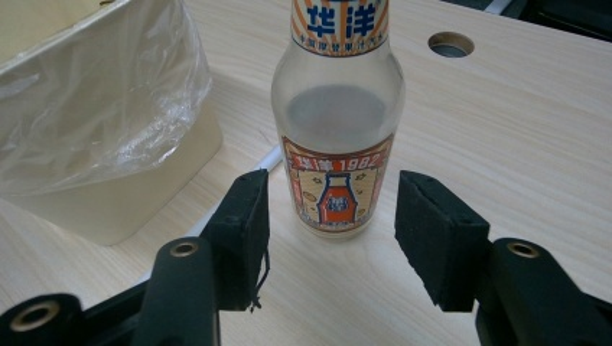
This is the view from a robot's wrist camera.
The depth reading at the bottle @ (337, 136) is 13.4 centimetres.
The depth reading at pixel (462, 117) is 28.8 centimetres.
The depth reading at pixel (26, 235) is 24.9 centimetres.
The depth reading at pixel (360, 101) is 12.8 centimetres.
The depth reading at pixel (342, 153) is 14.1 centimetres.
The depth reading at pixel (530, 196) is 23.8 centimetres.
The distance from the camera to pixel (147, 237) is 24.1 centimetres.
